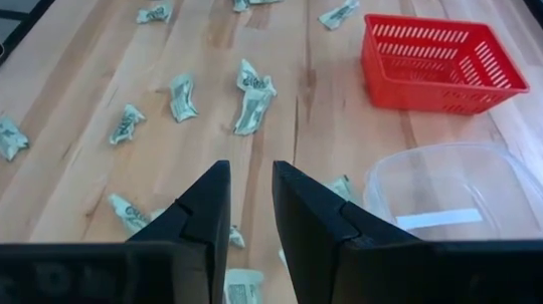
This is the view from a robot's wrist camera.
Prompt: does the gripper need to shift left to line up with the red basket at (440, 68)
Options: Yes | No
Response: No

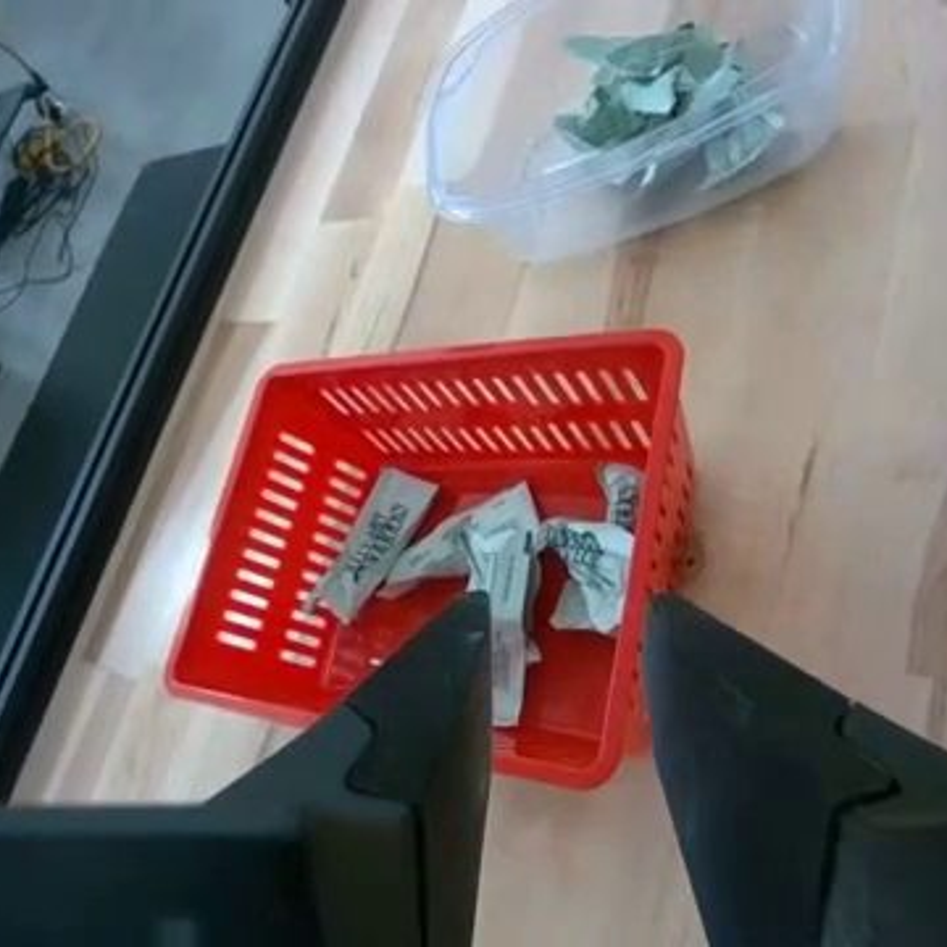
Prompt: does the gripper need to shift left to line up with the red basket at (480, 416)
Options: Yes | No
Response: Yes

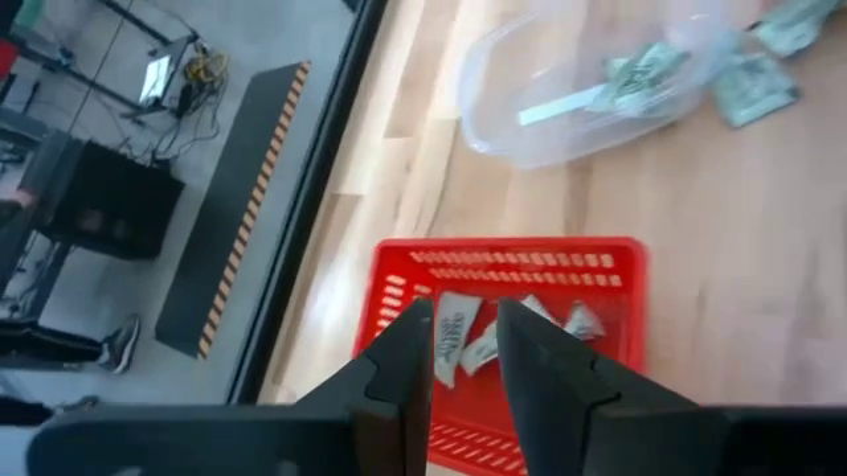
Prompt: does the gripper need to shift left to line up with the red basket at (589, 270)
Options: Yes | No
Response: No

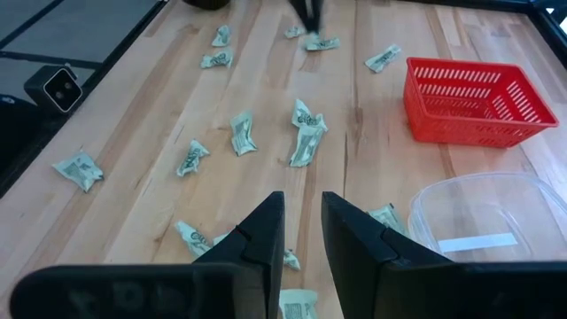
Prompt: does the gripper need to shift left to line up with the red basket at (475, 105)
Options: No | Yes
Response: No

